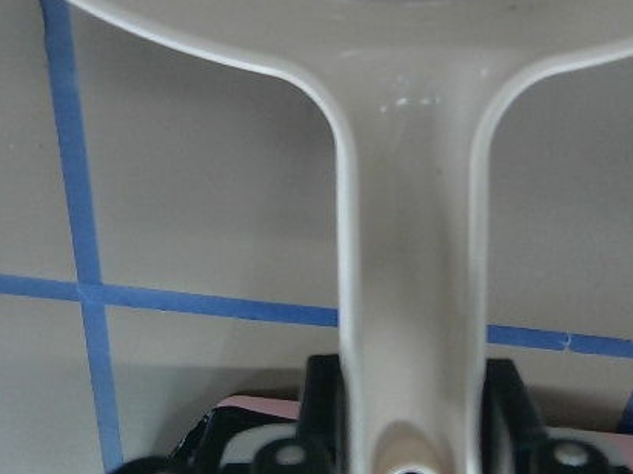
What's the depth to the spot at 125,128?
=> About 0.25 m
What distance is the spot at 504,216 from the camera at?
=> About 0.25 m
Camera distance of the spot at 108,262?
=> About 0.28 m
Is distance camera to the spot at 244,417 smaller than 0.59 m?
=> Yes
